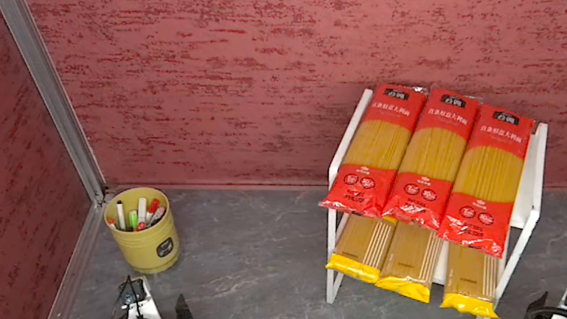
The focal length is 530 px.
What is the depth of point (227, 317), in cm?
102.2
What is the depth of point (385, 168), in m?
0.766
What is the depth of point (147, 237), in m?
0.955
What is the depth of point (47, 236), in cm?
106.3
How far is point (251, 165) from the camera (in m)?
1.223
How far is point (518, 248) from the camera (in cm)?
76.1
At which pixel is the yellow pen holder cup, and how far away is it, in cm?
(143, 228), 95.3 cm
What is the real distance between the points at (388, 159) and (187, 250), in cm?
53.7
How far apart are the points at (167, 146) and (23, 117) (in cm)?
28.7
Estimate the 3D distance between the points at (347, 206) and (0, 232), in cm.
61.5
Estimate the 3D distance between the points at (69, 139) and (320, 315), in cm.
64.6
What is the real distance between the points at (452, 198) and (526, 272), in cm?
44.9
